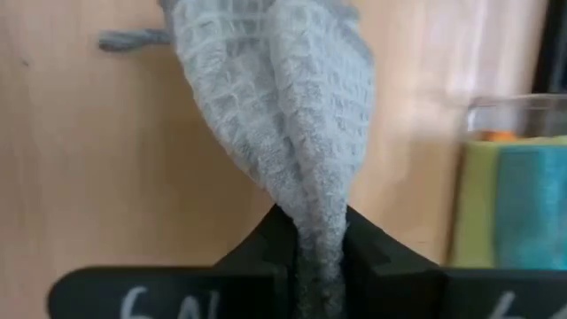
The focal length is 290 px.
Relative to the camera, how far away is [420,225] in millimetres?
268

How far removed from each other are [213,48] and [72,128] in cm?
7.1

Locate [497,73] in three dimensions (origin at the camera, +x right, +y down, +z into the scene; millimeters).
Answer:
(226, -91, 303)

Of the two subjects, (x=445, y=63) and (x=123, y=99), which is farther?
(x=445, y=63)

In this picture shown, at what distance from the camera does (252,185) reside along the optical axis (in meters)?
0.162

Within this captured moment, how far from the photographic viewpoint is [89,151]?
11.7 centimetres

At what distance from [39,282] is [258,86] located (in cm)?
11.8

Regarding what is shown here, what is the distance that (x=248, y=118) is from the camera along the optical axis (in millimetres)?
89

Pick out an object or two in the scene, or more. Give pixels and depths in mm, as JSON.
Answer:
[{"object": "folded grey towel", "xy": [274, 105], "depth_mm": 90}]

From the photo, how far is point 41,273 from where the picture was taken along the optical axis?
115 millimetres

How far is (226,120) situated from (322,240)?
4.5 centimetres

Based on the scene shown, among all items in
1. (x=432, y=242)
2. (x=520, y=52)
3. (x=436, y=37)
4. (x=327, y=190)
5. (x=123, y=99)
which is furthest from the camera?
(x=520, y=52)

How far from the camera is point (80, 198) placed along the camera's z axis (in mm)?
118

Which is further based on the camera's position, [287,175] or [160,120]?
[160,120]

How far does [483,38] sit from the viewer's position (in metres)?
0.276

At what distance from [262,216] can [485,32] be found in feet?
0.917

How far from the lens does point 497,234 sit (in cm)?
26.6

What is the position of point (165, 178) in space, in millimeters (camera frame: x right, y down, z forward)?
(-56, 9, 135)
